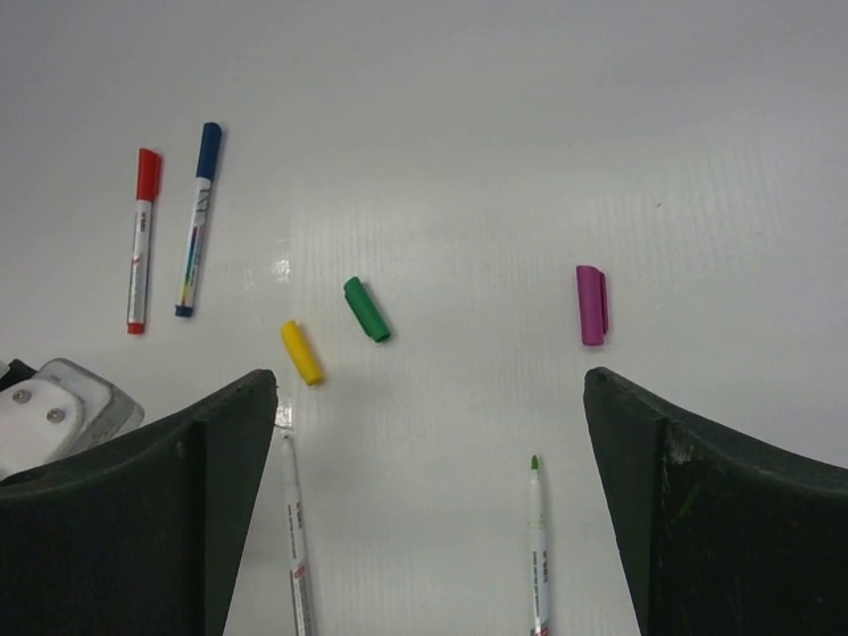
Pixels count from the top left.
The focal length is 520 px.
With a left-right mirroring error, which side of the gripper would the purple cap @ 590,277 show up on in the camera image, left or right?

Left

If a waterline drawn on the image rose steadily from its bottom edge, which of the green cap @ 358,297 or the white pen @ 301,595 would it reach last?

The green cap

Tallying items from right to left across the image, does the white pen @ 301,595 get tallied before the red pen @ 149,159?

Yes

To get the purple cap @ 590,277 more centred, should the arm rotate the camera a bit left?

No

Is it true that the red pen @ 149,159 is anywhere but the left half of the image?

No

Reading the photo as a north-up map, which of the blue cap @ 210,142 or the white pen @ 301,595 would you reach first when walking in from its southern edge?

The white pen

